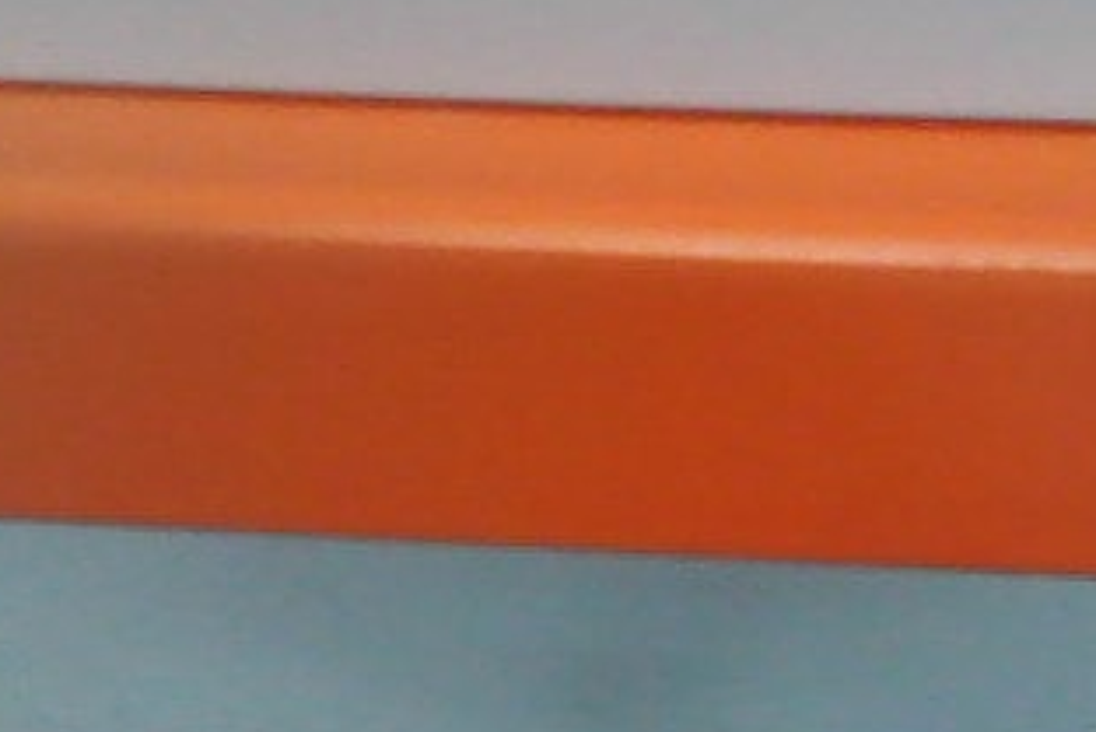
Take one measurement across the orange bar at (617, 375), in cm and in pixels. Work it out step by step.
Real size ≈ 2.8 cm
Edges: (610, 548), (629, 118)
Size in the image = √((629 − 610)² + (548 − 118)²) = 430 px
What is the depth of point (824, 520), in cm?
10.6
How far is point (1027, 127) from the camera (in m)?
0.111
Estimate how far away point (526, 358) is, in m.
0.104
